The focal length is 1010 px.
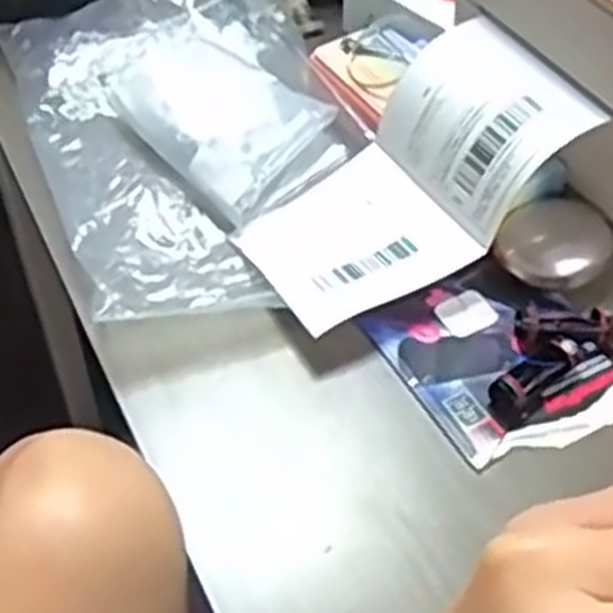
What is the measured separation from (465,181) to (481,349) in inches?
3.43

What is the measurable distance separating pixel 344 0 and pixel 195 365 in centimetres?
28.7

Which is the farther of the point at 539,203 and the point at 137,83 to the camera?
the point at 137,83

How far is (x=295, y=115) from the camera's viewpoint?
0.568 meters

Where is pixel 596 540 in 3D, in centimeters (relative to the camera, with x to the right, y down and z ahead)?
(5.8, 4.7, 20.7)

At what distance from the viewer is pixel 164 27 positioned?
0.660 meters

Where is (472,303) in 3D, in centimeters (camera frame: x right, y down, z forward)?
(8.6, -0.2, 53.0)

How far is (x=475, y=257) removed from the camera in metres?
0.517

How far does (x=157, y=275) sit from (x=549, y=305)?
20.6cm

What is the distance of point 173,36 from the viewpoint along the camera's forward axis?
0.651 metres

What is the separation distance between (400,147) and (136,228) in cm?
15.1

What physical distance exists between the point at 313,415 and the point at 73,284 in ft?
0.478

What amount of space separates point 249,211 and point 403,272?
0.311ft

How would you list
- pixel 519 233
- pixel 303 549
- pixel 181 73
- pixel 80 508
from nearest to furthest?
pixel 80 508 < pixel 303 549 < pixel 519 233 < pixel 181 73

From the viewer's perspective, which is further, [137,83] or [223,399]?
[137,83]

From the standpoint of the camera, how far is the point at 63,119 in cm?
61.2

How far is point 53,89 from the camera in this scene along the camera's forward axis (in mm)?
630

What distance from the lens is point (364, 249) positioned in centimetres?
52.9

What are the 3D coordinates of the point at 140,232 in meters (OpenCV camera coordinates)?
(-0.092, -0.041, 0.553)

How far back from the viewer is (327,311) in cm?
50.0

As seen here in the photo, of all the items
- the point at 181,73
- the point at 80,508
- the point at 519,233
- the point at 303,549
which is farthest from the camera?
the point at 181,73

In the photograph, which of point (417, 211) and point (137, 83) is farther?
point (137, 83)

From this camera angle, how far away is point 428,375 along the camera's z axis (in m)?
0.500
